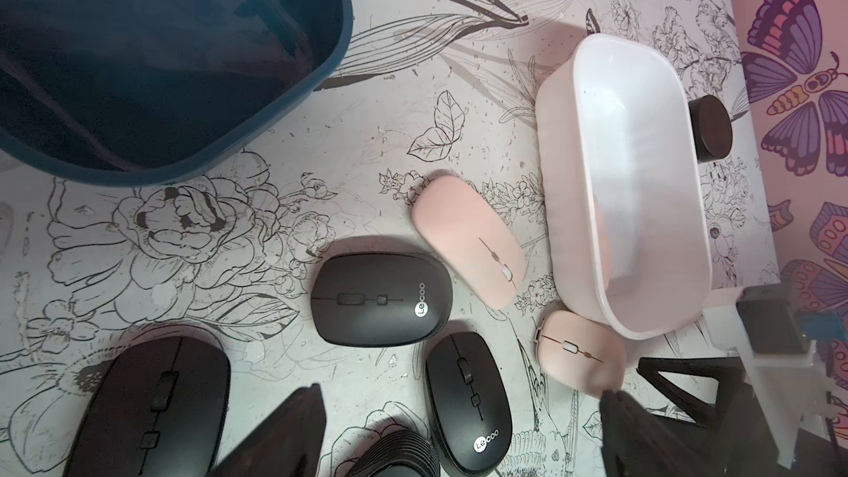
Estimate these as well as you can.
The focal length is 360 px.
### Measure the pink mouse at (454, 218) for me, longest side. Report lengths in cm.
11.0 cm

